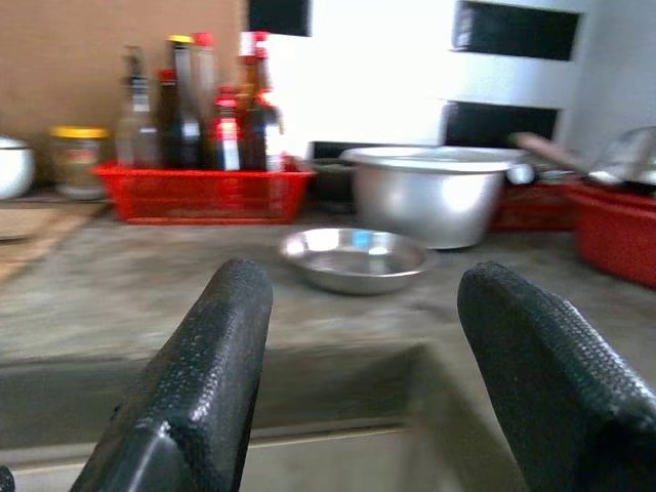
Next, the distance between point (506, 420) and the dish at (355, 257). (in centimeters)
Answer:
42.4 centimetres.
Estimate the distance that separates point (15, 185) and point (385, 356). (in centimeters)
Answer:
68.8 centimetres.
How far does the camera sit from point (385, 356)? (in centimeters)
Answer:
34.2 centimetres.
